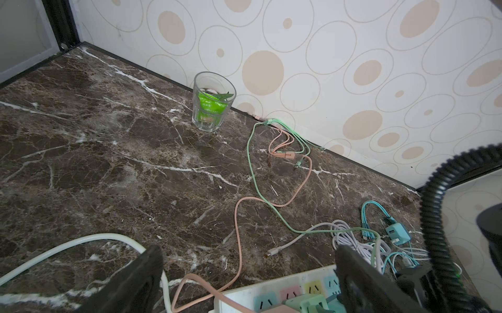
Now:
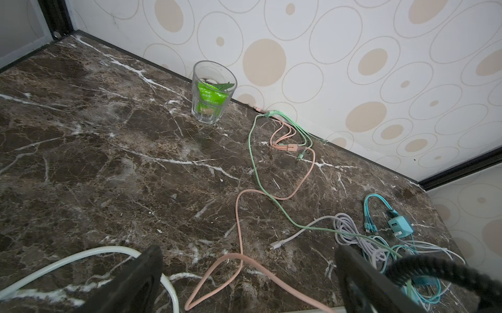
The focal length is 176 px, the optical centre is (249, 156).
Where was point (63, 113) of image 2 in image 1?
[68, 122]
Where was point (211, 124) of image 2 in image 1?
[210, 132]
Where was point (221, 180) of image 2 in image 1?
[220, 187]
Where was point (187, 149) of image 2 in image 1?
[187, 156]
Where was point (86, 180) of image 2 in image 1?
[89, 187]
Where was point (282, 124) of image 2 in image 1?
[281, 132]
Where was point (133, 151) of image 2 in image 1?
[135, 158]
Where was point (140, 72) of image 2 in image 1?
[143, 82]
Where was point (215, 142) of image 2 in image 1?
[214, 149]
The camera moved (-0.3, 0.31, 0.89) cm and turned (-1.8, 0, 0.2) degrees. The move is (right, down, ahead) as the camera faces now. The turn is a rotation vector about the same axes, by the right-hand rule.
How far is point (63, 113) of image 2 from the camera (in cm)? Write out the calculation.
Match in image 1: (68, 122)
Lens distortion: small
With the camera's turn undone = (68, 122) rotated by (1.8, 0, -0.2) degrees = (67, 117)
Disparity in x = 67 − 63 = 4 px, too small to triangulate
Depth ≈ 26.9 cm
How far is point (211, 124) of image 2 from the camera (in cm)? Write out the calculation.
Match in image 1: (210, 132)
Lens distortion: small
With the camera's turn undone = (210, 132) rotated by (1.8, 0, -0.2) degrees = (210, 126)
Disparity in y = 126 − 124 = 2 px, too small to triangulate
Depth ≈ 38.1 cm
